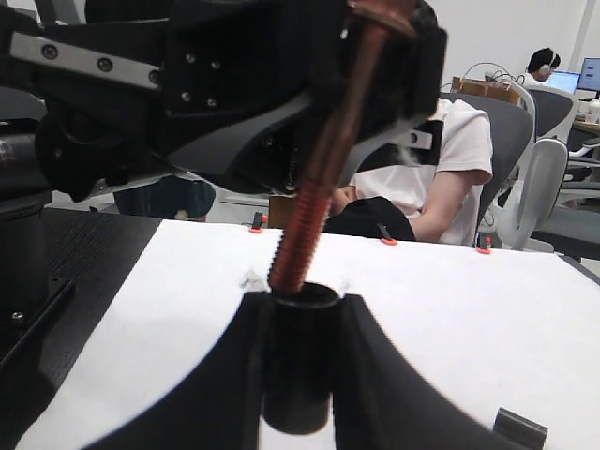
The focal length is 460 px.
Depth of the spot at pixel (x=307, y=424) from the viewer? Around 10.5 cm
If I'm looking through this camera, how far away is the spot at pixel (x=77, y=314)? Around 40.6 cm
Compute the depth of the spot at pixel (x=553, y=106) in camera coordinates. Around 301.5 cm
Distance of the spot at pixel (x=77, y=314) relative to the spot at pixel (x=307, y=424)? Around 36.5 cm
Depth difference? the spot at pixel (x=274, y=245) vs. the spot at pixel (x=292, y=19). Around 51.0 cm
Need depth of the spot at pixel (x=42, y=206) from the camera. Around 36.7 cm
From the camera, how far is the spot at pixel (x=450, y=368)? Around 40.0 cm
